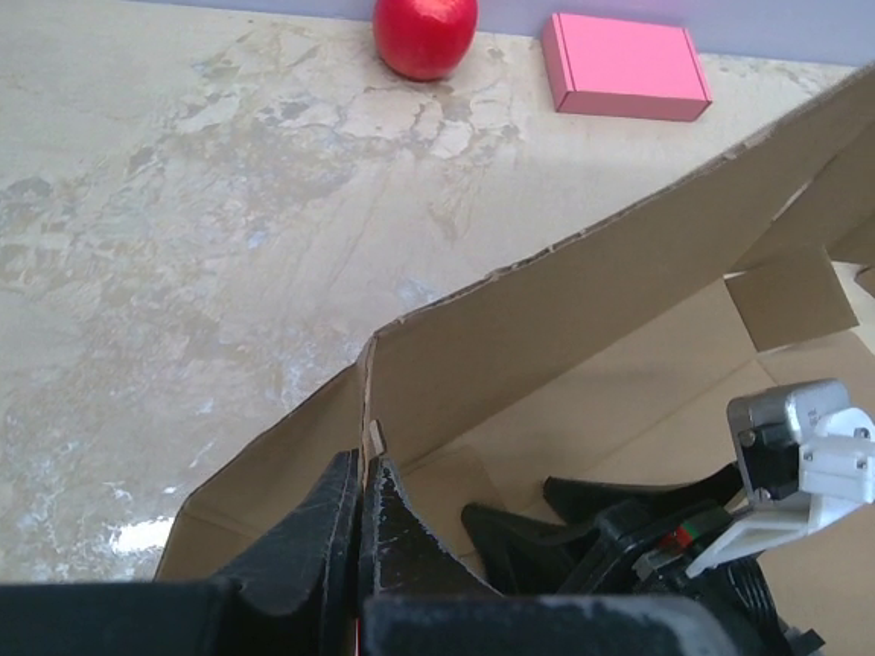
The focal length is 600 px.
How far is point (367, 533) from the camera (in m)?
0.093
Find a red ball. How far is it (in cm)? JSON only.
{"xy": [423, 37], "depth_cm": 41.6}
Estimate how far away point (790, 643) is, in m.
0.218
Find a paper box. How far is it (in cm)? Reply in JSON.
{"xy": [609, 67], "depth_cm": 47.4}
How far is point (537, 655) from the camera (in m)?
0.031
